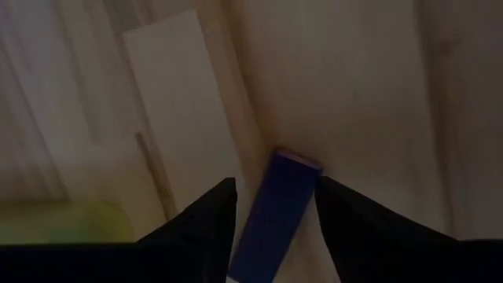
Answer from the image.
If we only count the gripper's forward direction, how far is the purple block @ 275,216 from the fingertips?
0.009 meters
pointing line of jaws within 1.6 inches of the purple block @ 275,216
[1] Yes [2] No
[1]
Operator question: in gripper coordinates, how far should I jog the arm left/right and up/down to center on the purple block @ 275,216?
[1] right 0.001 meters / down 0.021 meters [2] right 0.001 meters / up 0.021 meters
[1]
